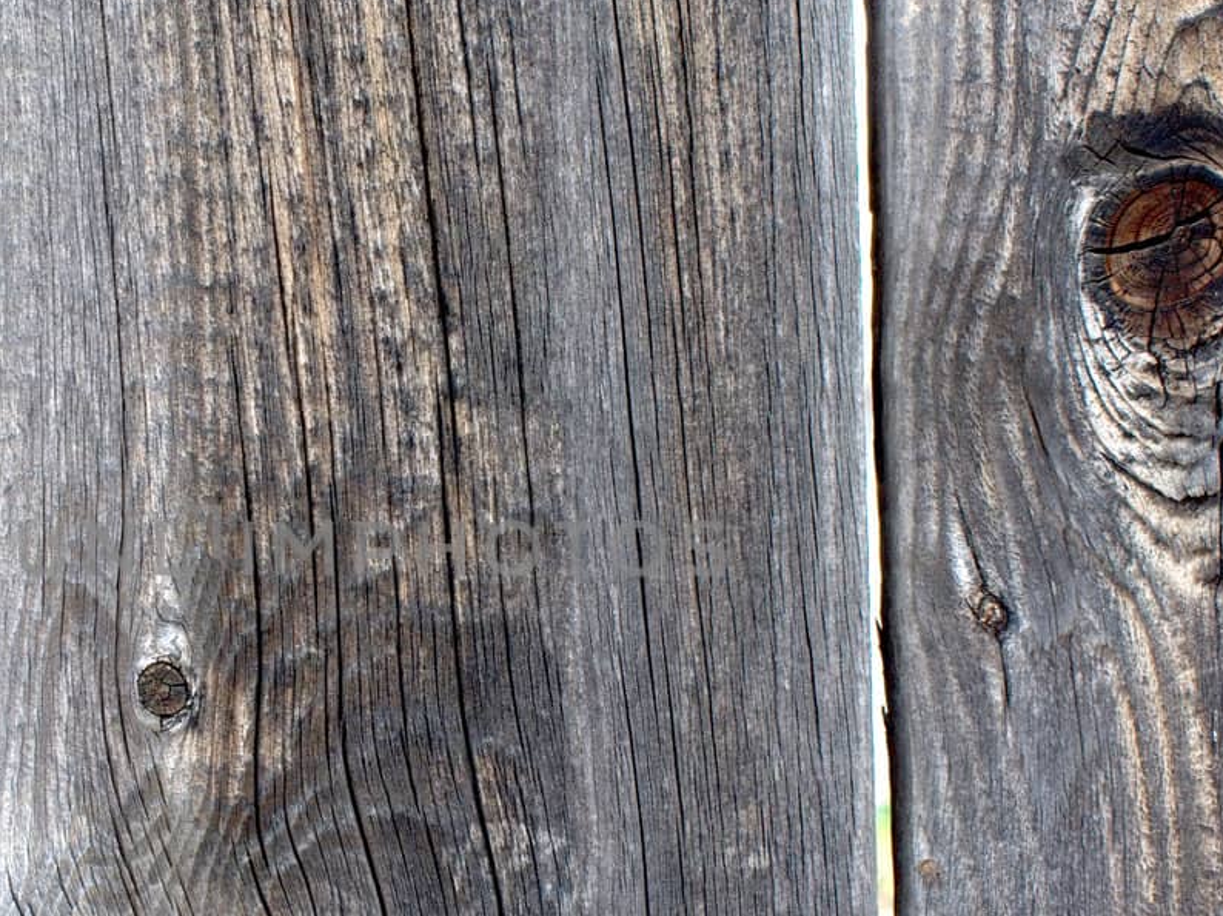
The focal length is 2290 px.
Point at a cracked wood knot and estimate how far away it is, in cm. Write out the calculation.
Pixel: (1168, 256)
Edge pixels: (1151, 345), (1186, 168)
Size in the image = √((1186 − 1151)² + (345 − 168)²) = 180 px
Real size ≈ 2.7 cm
Distance from the camera = focal length × real size ÷ size in the image = 2290 × 2.7 ÷ 180 = 34.4 cm
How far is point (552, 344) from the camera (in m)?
0.34
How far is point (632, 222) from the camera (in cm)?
34.2
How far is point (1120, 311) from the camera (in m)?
0.34
